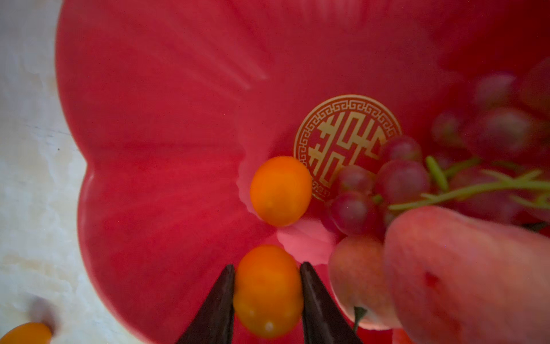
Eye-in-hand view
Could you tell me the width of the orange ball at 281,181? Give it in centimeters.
3 cm
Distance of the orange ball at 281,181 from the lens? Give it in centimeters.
9 cm
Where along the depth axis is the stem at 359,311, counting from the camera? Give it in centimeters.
8 cm
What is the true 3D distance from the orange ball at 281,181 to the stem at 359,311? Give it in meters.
0.06 m
